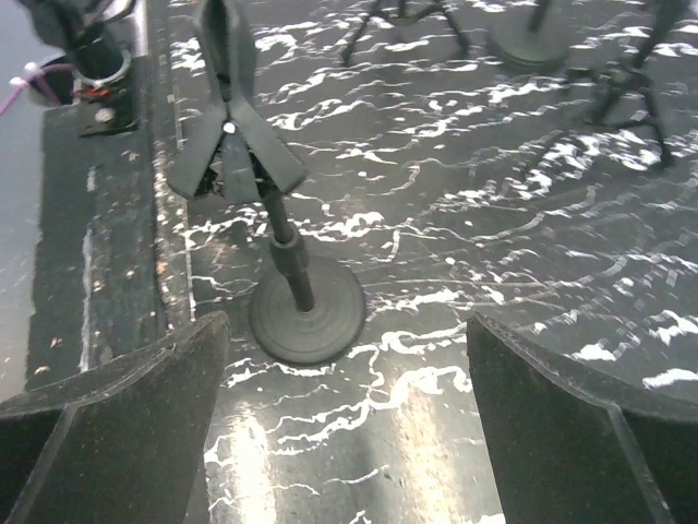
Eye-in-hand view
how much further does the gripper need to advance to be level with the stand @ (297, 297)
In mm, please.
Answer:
approx. 132 millimetres
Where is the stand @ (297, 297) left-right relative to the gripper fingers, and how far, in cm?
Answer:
left by 4.3 centimetres
